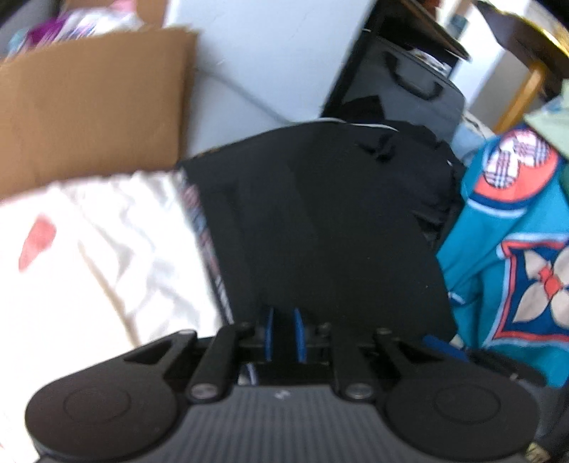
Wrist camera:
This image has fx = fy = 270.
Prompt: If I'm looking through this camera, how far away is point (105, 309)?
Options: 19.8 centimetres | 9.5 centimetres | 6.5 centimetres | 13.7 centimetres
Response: 19.8 centimetres

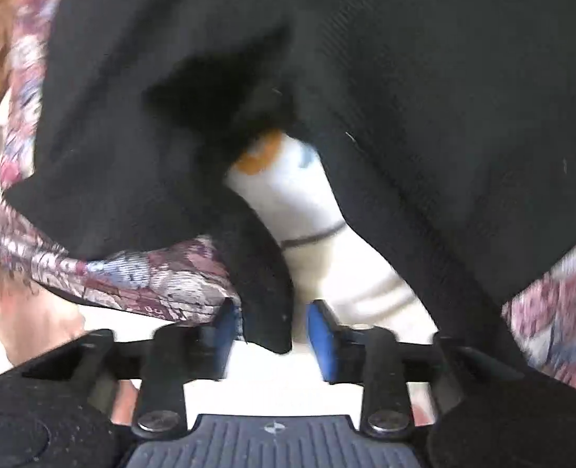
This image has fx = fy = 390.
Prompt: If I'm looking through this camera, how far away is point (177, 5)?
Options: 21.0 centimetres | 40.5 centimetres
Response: 21.0 centimetres

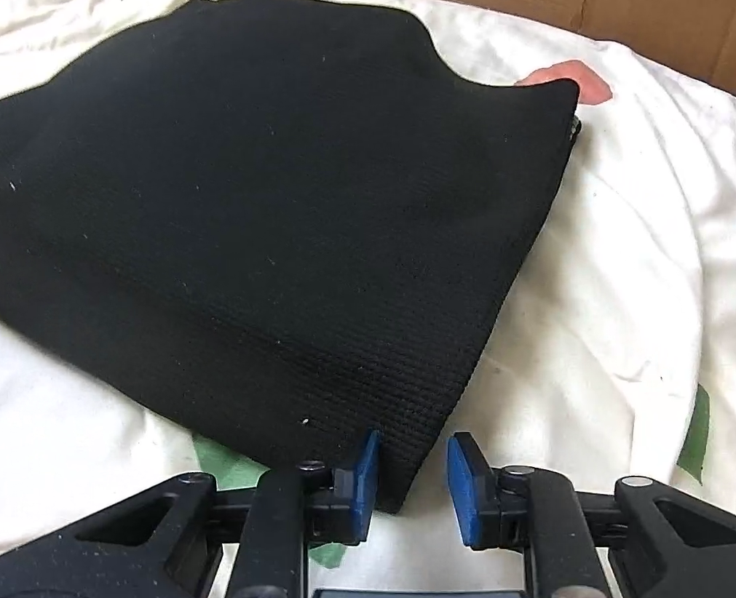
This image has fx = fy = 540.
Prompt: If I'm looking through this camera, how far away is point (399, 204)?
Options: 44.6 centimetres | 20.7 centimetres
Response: 20.7 centimetres

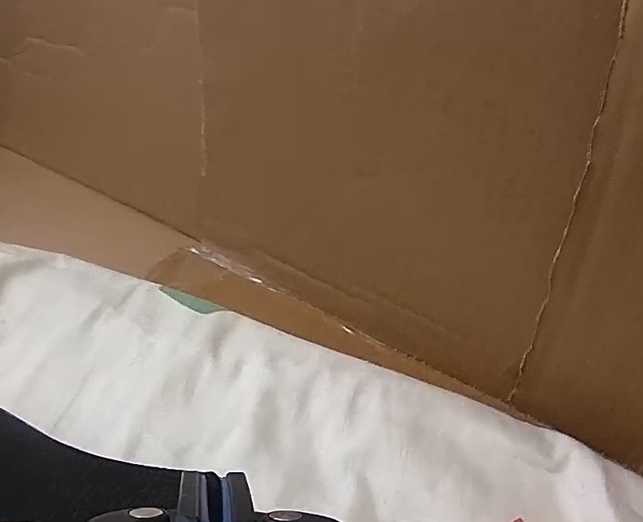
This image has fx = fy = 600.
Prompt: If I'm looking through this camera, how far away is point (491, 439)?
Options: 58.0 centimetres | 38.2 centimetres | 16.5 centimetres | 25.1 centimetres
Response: 25.1 centimetres

